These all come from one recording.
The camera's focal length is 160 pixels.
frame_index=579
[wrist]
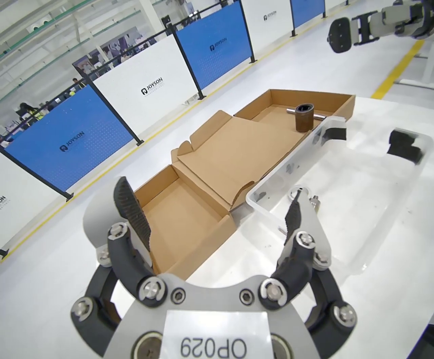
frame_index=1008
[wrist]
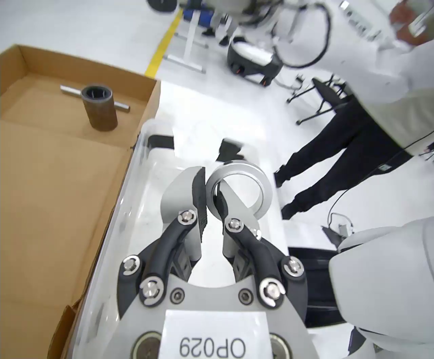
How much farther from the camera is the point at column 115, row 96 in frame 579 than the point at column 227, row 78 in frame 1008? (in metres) 0.32 m.
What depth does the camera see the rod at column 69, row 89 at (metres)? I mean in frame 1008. Approx. 0.34 m.
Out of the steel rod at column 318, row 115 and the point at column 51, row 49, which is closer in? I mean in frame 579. The steel rod at column 318, row 115.
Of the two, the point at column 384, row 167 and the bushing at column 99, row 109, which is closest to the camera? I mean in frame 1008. The bushing at column 99, row 109.
